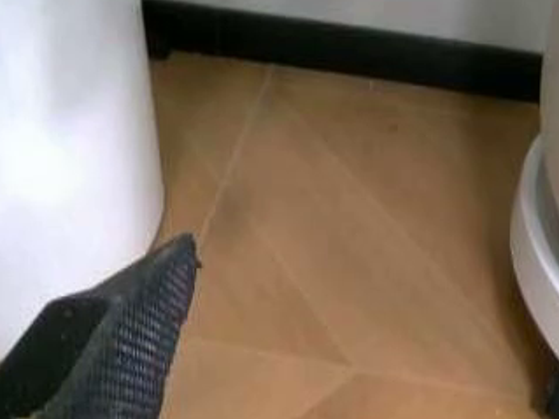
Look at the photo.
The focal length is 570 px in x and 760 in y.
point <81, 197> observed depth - 555 millimetres.
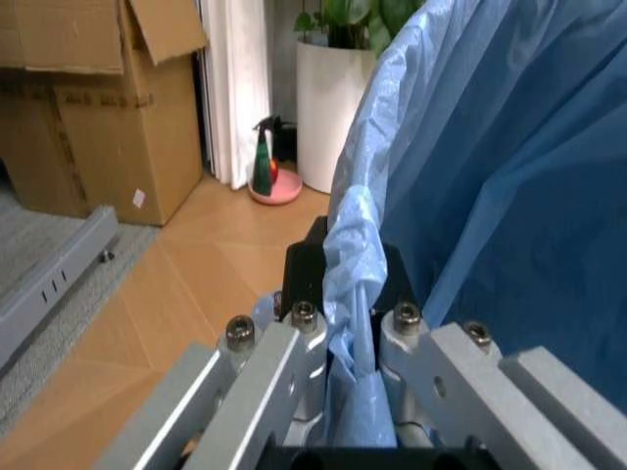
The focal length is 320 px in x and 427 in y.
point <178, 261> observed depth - 933 millimetres.
